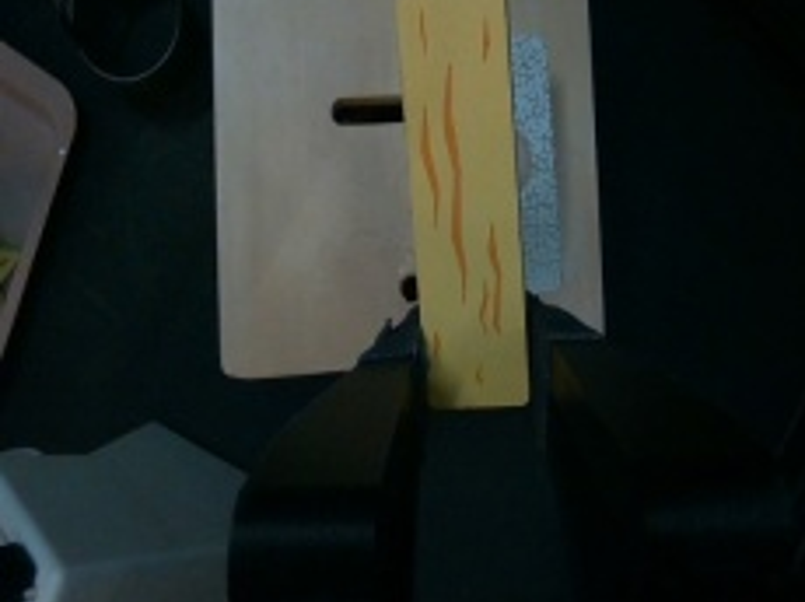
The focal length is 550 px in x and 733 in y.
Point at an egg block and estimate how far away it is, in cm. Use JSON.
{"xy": [467, 169], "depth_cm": 11.8}
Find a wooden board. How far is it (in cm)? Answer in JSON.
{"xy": [309, 29], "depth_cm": 21.0}
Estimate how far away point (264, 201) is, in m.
0.206
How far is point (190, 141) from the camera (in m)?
0.307
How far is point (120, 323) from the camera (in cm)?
30.0
